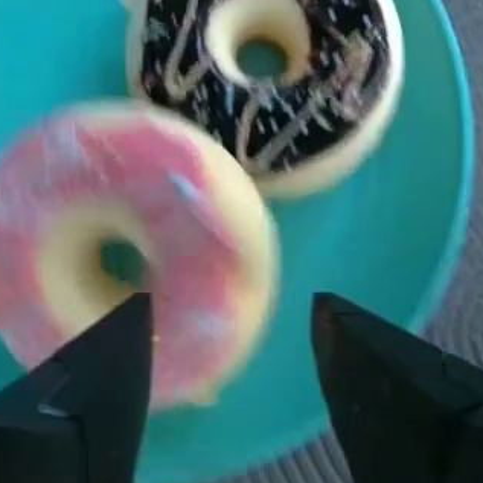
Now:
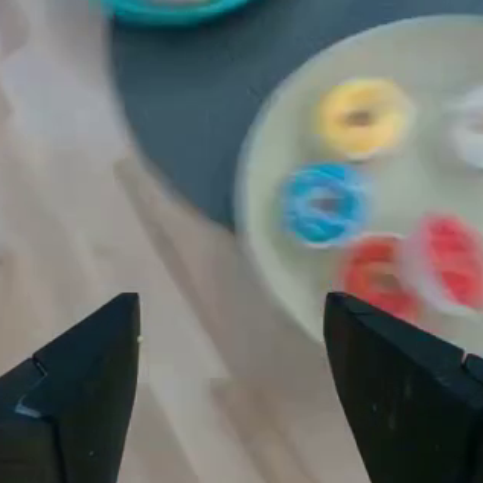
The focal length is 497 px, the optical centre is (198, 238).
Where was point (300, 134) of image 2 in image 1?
out of view
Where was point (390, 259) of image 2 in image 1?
out of view
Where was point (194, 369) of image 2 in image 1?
out of view
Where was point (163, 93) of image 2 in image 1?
out of view
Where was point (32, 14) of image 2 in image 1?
out of view
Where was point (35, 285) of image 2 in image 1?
out of view
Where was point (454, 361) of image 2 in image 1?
on the gripper
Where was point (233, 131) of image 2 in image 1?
out of view
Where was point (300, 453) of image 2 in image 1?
out of view
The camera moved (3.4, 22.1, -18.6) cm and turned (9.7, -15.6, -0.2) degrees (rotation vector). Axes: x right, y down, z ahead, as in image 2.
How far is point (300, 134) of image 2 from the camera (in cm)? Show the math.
In image 1: out of view, so can't triangulate
Estimated depth ≈ 28.7 cm
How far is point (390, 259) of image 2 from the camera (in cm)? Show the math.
In image 1: out of view, so can't triangulate
Estimated depth ≈ 25.0 cm
